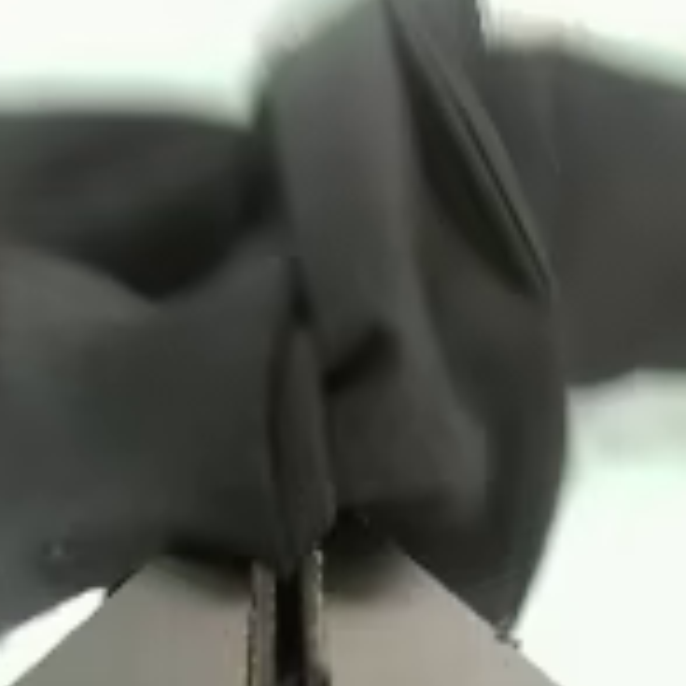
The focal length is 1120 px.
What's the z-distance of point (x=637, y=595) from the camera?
About 42.2 centimeters
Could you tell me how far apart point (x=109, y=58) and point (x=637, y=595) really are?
About 26.8 centimeters
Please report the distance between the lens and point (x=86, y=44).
About 33.8 centimeters
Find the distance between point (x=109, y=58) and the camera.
About 34.1 centimeters
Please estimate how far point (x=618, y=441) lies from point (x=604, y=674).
About 8.7 centimeters
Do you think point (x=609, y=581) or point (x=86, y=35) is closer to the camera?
Point (x=86, y=35)
